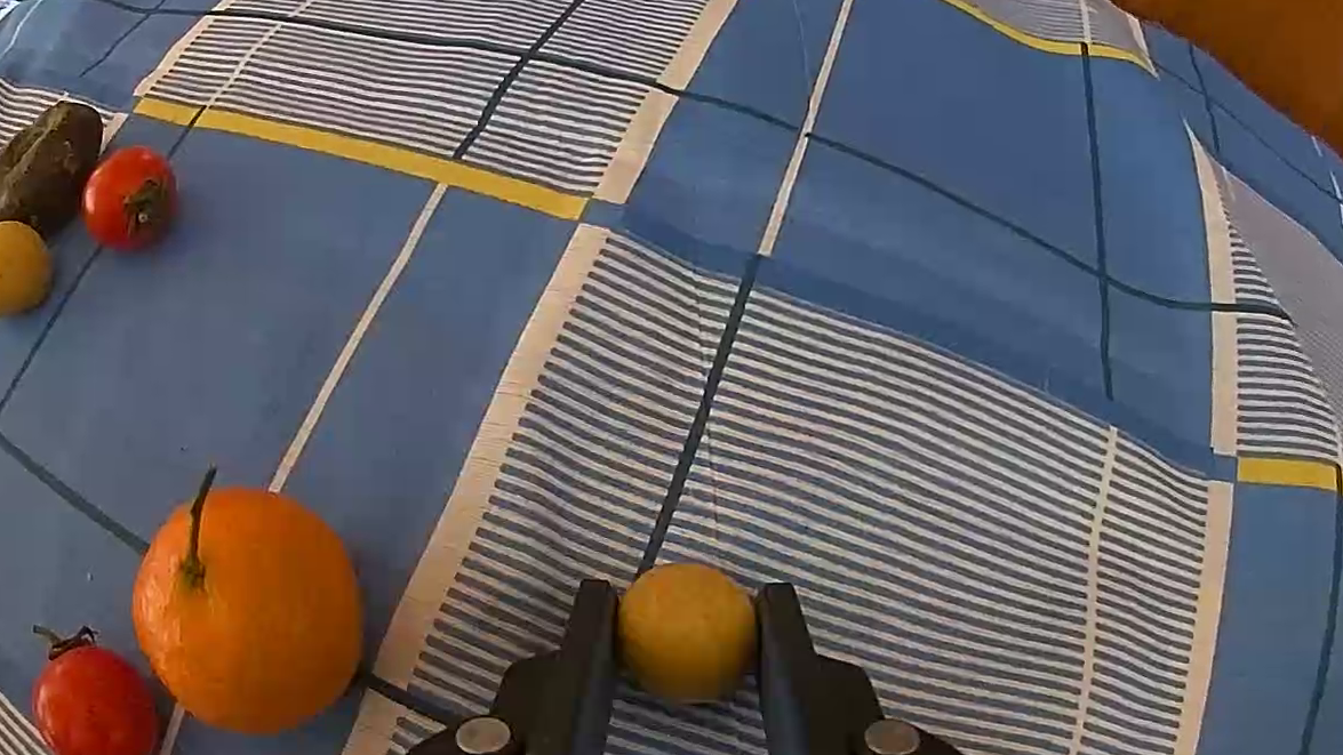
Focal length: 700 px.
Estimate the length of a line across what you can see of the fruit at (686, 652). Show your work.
Real size ≈ 2.4 cm
Opposite edges: (686, 563), (686, 705)
Size in the image = 705 − 563 = 142 px
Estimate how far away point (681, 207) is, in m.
0.158
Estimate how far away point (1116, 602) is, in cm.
13.3
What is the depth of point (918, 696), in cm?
12.1
